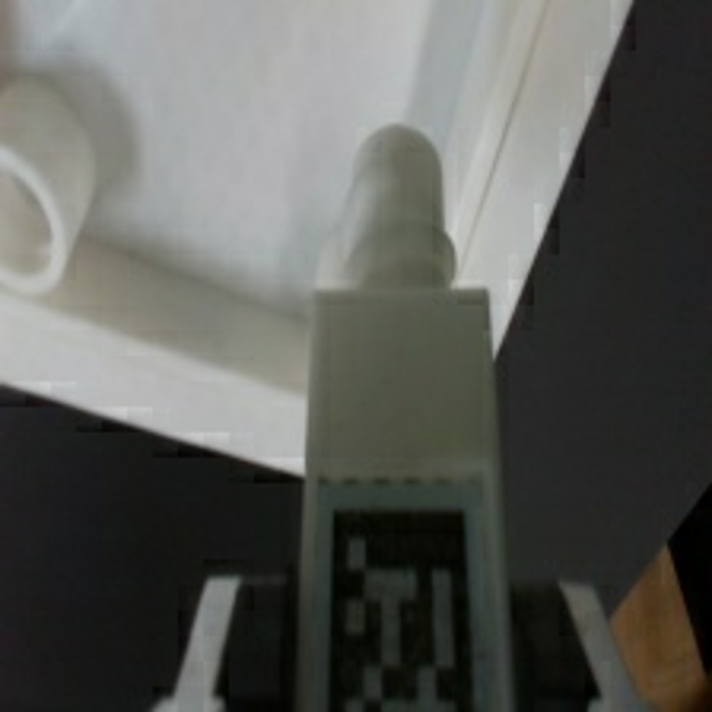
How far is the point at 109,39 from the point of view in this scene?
161 mm

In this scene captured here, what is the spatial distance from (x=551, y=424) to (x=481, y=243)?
0.324 feet

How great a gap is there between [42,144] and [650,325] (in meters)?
0.233

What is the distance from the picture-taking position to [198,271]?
0.197 meters

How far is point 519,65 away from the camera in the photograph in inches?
5.51

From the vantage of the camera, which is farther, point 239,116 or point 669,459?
point 669,459

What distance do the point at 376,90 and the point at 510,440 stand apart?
0.398 ft

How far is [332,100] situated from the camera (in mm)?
173

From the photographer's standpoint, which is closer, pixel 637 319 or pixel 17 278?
pixel 17 278

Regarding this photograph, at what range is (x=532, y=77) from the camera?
0.460 feet

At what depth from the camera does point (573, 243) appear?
0.197 meters

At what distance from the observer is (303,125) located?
6.93 inches

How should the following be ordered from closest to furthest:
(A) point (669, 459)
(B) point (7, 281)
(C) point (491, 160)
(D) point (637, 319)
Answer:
(C) point (491, 160), (B) point (7, 281), (D) point (637, 319), (A) point (669, 459)

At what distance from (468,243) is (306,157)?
0.061m

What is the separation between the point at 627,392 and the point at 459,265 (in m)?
0.112

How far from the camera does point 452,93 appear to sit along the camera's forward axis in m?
0.172

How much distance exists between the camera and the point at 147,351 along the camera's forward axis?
0.601 ft

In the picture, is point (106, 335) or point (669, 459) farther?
point (669, 459)

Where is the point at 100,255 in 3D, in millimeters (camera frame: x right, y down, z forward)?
(-99, -20, 191)

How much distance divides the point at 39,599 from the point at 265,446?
18.1 cm

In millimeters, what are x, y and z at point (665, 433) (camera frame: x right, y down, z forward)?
(145, 22, 241)

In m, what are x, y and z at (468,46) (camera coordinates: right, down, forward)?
(0.035, -0.056, 0.164)

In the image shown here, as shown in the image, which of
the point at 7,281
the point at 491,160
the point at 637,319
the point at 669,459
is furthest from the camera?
the point at 669,459
